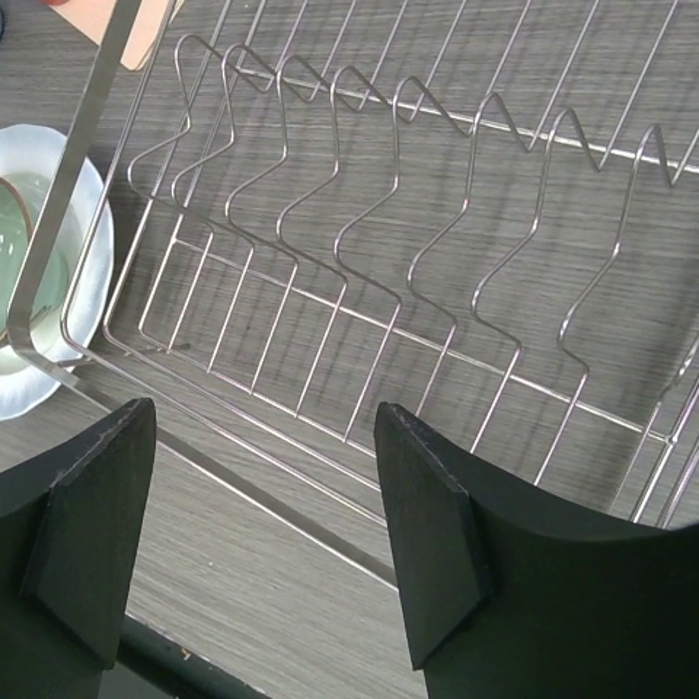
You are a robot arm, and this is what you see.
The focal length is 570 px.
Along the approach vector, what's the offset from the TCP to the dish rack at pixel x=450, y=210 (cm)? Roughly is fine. 17
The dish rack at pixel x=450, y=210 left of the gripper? no
